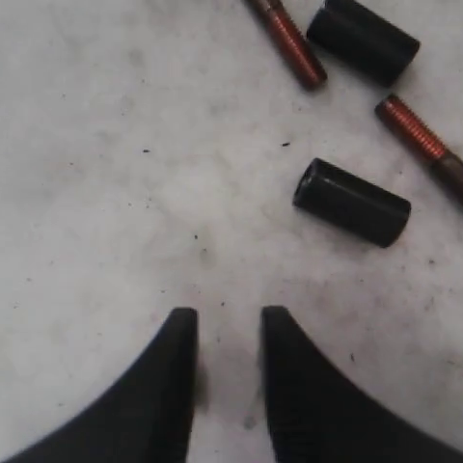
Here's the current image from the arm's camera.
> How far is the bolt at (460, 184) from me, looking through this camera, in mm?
It's about 158 millimeters away.
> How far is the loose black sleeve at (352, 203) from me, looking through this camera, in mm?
It's about 149 millimeters away.
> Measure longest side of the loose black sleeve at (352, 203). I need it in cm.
Approximately 3.6 centimeters.
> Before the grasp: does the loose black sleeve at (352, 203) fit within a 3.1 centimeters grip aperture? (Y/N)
Y
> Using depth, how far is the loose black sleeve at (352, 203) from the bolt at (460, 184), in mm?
Just about 40 millimeters.
